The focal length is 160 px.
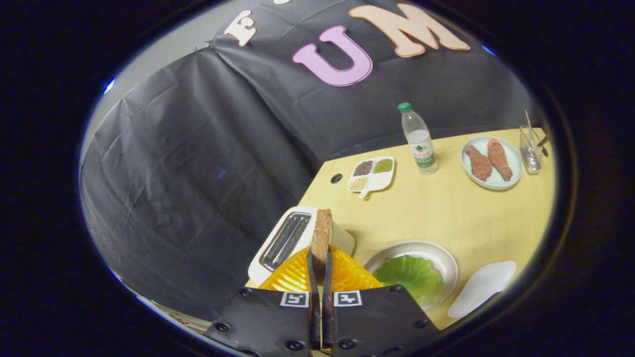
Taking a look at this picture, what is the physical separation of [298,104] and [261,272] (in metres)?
0.73

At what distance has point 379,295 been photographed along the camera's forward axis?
58mm

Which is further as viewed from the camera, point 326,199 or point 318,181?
point 318,181

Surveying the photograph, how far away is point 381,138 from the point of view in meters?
0.64

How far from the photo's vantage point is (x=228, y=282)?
63.0cm

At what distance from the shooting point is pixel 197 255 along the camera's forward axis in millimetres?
560

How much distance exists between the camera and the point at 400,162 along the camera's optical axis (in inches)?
19.12

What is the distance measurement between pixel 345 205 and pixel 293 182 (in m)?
0.45

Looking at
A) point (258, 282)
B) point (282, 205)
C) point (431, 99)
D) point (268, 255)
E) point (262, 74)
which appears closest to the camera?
point (258, 282)

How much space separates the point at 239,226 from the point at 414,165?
2.661ft

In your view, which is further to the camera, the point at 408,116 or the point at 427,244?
the point at 408,116

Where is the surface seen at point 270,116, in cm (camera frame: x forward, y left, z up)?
(73.8, 26.6, 40.2)

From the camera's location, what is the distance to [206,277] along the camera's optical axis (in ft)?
1.84

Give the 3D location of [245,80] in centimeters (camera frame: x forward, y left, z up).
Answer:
(60.8, 40.3, 63.4)

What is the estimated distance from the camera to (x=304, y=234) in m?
0.26

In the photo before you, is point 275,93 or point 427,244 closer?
point 427,244

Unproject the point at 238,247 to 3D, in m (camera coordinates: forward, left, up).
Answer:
(0.702, 0.428, -0.371)

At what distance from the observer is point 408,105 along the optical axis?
267 millimetres

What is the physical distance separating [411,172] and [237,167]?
2.434ft

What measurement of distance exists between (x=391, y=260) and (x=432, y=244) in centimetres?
8.6

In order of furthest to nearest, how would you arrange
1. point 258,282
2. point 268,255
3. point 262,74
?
point 262,74 → point 268,255 → point 258,282

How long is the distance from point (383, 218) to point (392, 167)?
19.4 cm

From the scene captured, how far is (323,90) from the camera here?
0.55 meters
